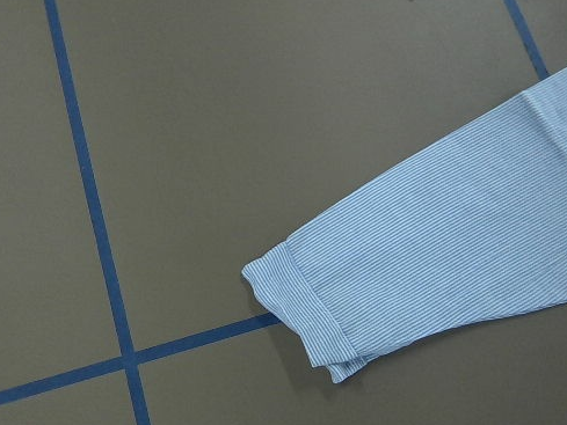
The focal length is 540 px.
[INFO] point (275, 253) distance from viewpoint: 43.0 cm
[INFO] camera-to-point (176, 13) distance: 49.4 cm
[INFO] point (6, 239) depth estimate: 43.3 cm
